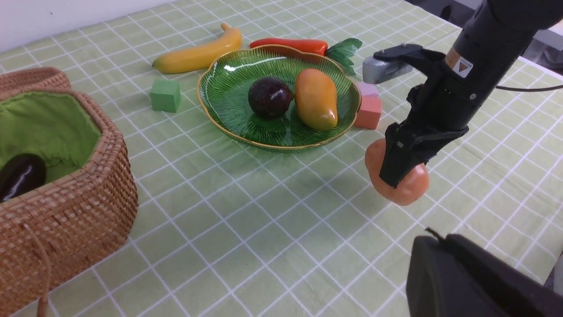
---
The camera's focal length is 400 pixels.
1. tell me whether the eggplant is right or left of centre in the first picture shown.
left
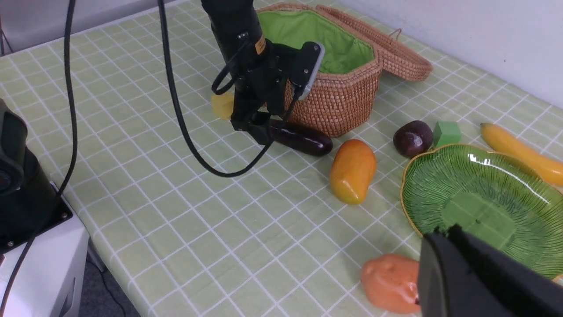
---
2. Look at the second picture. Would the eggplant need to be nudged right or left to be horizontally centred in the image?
left
